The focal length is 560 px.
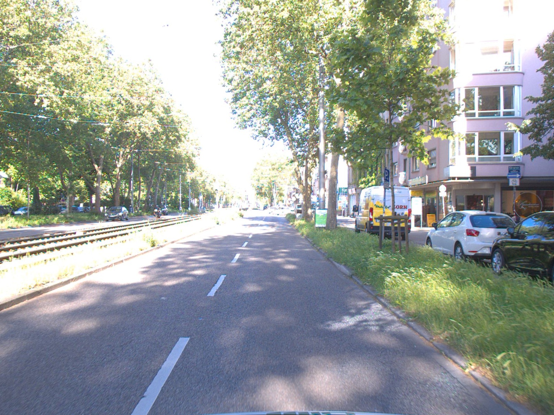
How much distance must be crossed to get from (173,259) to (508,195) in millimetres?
32591

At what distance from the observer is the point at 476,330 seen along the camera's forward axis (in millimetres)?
5809

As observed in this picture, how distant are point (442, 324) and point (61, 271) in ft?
24.5

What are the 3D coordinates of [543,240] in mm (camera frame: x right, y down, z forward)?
(5115, 604, 10677)

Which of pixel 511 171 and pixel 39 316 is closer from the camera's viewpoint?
pixel 39 316

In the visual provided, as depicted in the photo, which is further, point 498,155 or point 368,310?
point 498,155

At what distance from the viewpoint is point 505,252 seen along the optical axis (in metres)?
12.4

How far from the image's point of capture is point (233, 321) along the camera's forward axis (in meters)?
7.38

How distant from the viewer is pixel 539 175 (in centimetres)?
3611

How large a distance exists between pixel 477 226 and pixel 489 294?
6.70 meters

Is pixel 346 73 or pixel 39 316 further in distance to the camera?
pixel 346 73

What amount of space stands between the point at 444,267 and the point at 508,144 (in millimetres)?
34727

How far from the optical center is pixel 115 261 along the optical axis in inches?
549

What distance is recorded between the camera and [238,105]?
43.5 meters

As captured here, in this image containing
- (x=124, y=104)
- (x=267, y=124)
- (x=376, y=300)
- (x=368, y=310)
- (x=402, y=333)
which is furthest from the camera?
(x=124, y=104)

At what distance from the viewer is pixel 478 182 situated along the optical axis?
119ft

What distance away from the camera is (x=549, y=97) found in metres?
28.9

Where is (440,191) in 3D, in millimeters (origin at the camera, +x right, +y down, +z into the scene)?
(10572, -996, 36133)

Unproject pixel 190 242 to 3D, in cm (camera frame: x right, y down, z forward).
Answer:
(-348, 135, 2245)

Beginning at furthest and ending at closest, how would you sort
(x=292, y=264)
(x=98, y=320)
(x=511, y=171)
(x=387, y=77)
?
(x=511, y=171) > (x=292, y=264) > (x=387, y=77) > (x=98, y=320)

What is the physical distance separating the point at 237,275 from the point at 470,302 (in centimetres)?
593

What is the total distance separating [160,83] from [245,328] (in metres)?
61.7

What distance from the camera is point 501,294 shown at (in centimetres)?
809
